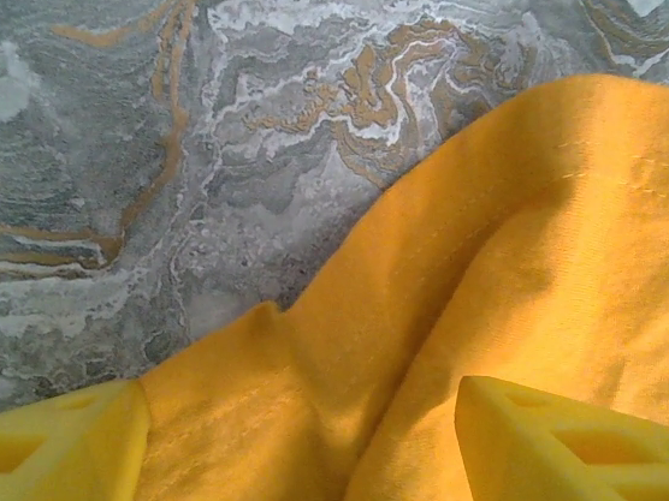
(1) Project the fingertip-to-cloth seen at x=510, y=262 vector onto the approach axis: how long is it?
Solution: 0.8 inches
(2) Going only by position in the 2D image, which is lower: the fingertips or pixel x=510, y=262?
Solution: The fingertips
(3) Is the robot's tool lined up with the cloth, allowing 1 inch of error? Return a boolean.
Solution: False
